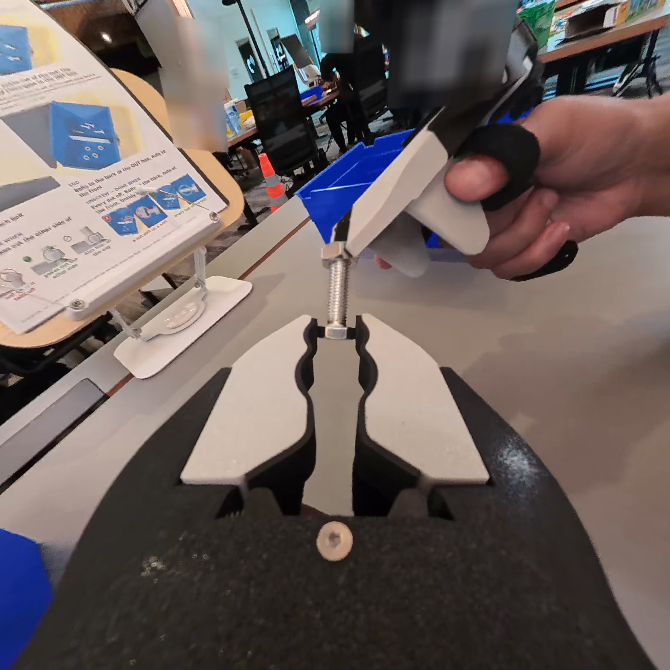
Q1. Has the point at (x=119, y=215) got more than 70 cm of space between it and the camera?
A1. Nope.

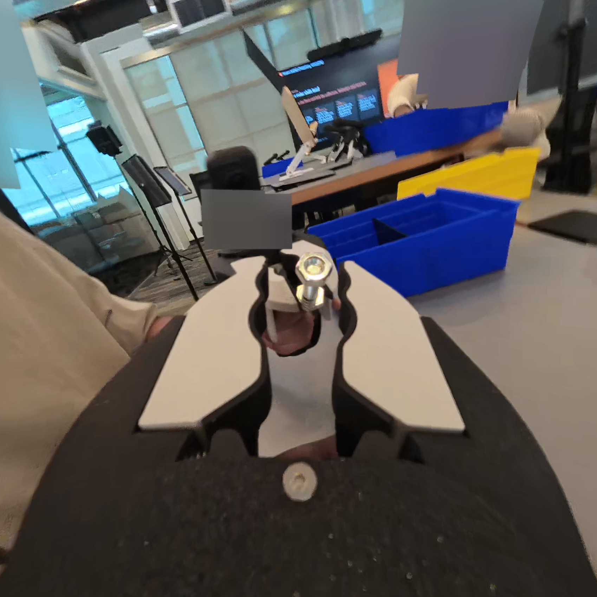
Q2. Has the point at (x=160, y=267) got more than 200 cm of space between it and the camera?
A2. Yep.

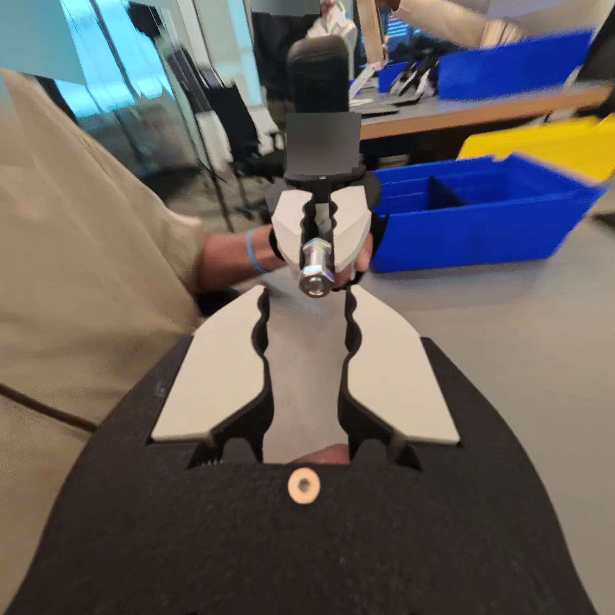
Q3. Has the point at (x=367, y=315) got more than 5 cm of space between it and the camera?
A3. Yep.

